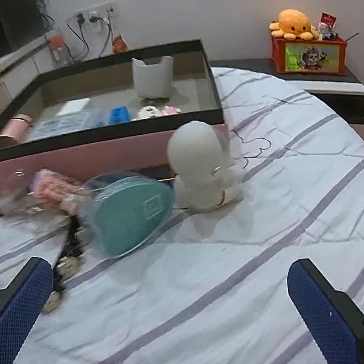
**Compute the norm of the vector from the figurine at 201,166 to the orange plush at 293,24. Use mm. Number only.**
1098

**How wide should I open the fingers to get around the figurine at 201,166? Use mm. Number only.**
44

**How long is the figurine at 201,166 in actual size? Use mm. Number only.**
68

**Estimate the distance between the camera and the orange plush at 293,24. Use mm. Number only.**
940

